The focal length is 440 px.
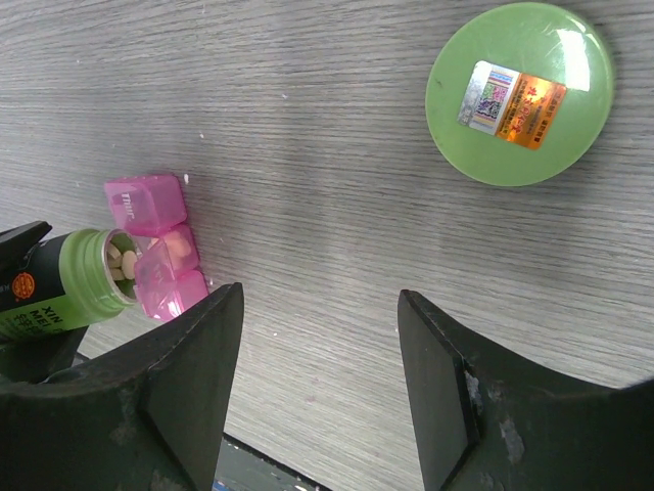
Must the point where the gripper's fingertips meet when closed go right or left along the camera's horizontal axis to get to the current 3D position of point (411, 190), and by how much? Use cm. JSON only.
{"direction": "right", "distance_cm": 3.6}

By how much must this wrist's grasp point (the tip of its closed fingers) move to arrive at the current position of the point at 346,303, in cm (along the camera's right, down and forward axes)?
(1.3, 1.0, 5.8)

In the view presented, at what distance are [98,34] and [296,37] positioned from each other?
12.9cm

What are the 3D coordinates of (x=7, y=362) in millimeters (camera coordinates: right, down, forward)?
(-162, 59, 221)

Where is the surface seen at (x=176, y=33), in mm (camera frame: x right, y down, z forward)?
(-69, -97, 201)

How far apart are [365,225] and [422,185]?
3.2cm

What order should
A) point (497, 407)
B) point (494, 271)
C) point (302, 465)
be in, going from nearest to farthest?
point (497, 407) → point (494, 271) → point (302, 465)

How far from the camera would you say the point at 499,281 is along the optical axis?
16.3 centimetres

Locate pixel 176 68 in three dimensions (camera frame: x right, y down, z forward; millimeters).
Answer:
(-72, -84, 210)

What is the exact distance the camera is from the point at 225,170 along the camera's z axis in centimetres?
21.8

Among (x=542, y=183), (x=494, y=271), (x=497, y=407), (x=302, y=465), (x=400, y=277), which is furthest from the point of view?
(x=302, y=465)

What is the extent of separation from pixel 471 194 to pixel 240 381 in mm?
194

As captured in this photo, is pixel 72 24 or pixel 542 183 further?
pixel 72 24

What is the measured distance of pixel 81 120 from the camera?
0.268 m

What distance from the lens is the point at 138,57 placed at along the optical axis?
221 millimetres

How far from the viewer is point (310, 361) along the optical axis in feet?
0.777

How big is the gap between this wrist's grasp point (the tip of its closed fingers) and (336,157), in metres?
0.062

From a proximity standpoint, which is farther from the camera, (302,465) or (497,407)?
(302,465)

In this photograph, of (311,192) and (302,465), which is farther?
(302,465)

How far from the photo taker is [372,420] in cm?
22.9

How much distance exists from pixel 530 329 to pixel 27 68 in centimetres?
32.5

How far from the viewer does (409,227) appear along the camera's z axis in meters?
0.175

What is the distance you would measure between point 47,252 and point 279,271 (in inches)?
4.48

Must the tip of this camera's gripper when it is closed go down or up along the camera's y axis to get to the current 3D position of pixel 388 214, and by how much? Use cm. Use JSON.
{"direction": "up", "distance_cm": 3.0}

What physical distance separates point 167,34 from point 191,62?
1.9 cm

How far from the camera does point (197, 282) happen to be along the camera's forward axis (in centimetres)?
25.4

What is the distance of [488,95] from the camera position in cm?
12.5
